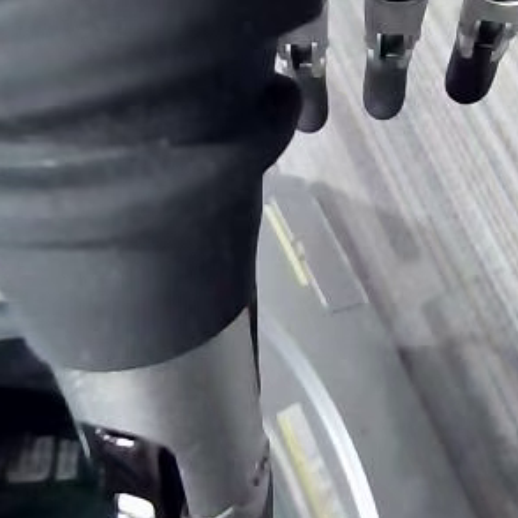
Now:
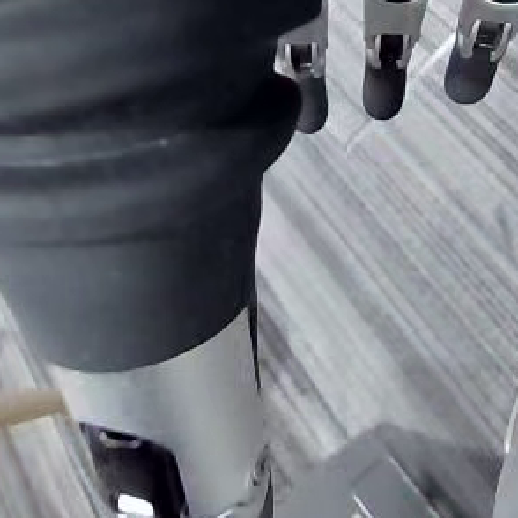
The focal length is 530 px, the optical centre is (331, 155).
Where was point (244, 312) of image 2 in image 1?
on the gripper
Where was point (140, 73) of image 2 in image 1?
on the gripper
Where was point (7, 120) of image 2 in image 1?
on the gripper
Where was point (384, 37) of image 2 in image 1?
on the gripper
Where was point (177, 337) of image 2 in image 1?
on the gripper
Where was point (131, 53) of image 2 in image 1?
on the gripper
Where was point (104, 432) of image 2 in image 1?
on the gripper
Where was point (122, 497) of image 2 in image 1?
on the gripper
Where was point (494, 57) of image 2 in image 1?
on the gripper
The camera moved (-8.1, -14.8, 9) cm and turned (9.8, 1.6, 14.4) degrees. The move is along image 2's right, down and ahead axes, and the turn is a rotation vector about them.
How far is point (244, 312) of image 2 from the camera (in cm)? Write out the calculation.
In image 1: it moves with the camera, so can't triangulate
Depth by eye ~ 6.9 cm
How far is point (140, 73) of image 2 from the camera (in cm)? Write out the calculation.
In image 1: it moves with the camera, so can't triangulate
Depth by eye ~ 4.8 cm
